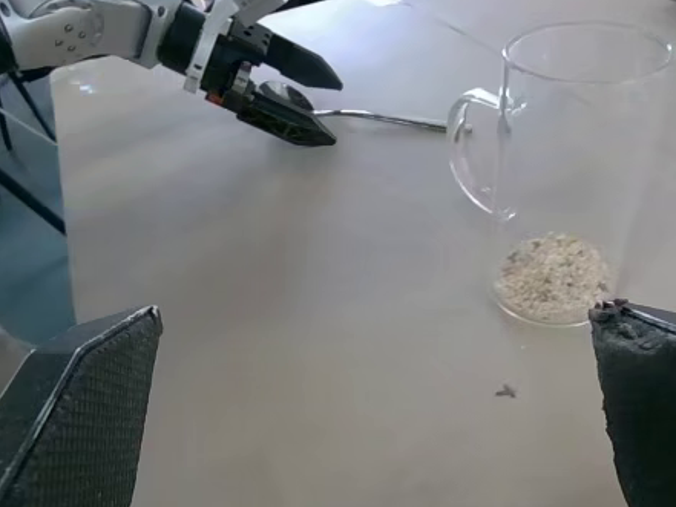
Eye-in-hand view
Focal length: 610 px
greater camera distance (the spot at (181, 284), the spot at (72, 334)) = spot at (181, 284)
depth at the spot at (131, 469) (m) = 0.084
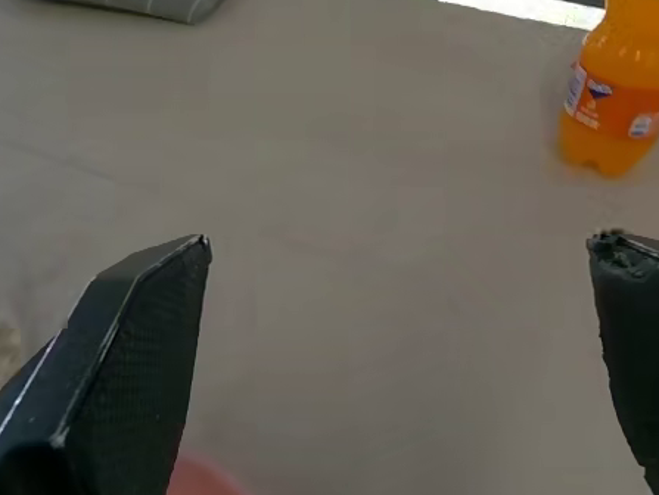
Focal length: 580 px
greater camera distance (the spot at (193, 311), the spot at (384, 296)) = spot at (384, 296)
depth at the spot at (154, 198) (m) = 0.330
